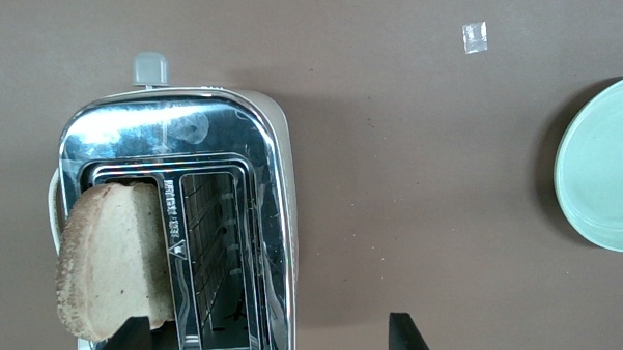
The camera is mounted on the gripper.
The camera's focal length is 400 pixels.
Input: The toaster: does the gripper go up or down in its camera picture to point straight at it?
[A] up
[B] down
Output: A
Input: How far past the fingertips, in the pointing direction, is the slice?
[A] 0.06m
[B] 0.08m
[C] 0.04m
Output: B
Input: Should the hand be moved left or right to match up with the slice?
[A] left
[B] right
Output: A
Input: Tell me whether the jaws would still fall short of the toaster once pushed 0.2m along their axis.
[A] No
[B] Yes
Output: A
